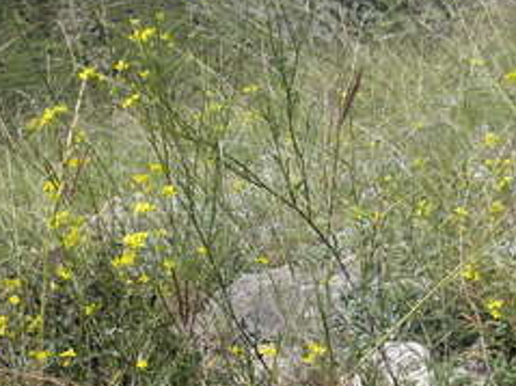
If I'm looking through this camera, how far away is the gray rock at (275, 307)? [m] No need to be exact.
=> 1.00m
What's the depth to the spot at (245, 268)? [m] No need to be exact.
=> 1.11m
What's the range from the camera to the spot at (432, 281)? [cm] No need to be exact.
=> 91cm
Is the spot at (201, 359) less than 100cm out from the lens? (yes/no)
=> yes
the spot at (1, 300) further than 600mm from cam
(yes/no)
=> yes
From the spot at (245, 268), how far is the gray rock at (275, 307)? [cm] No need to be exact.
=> 13cm
